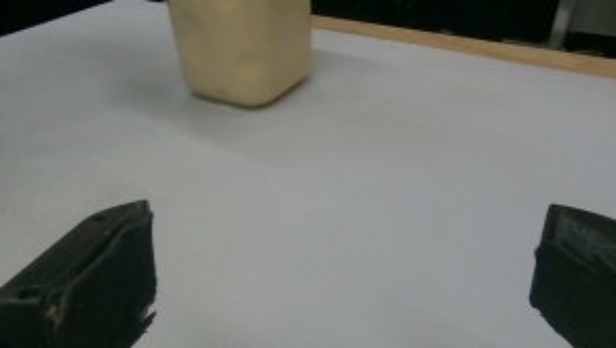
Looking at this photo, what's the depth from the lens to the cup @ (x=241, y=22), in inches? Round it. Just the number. 12
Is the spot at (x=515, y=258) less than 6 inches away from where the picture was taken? no
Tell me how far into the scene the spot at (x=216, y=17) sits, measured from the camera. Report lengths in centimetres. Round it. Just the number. 30
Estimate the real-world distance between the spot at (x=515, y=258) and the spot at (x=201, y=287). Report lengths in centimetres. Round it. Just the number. 14
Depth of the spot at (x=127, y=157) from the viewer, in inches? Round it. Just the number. 12
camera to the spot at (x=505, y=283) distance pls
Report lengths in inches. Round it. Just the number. 8
